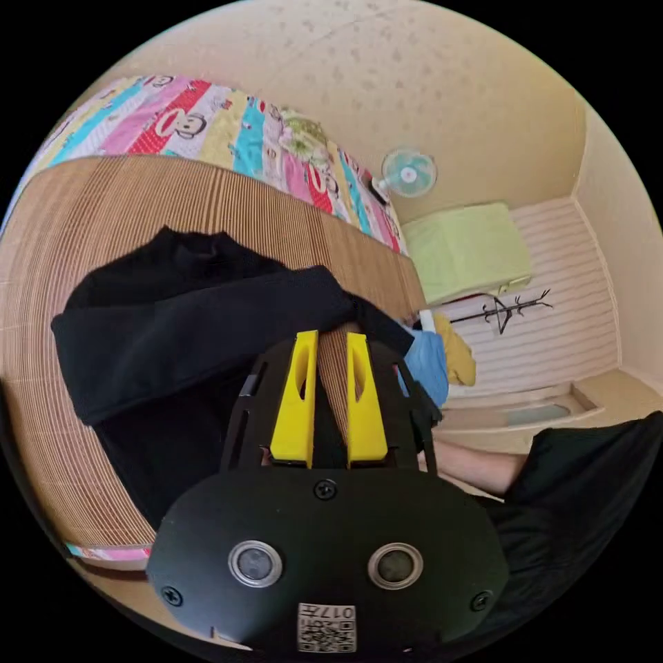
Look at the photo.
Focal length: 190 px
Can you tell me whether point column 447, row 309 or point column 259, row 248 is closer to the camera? That would be point column 259, row 248.
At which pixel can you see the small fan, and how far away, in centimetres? column 408, row 173, 92 centimeters
